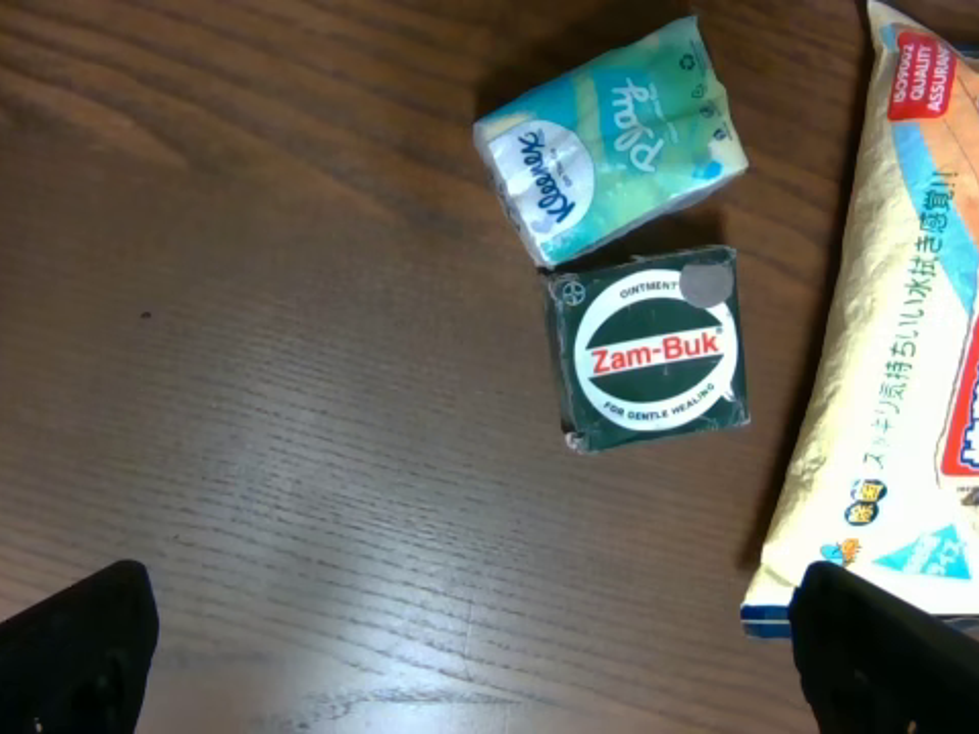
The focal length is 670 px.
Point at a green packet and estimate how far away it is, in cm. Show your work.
Position in the image: (610, 145)
Edges: (503, 196), (724, 93)
Apparent size = sqrt((724 - 503)^2 + (196 - 93)^2) = 244 px
True size ≈ 7.6 cm
Depth = focal length * true size / apparent size = 670 * 7.6 / 244 = 20.9 cm
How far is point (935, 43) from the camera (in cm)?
20.1
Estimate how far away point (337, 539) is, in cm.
26.0
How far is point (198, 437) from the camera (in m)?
0.250
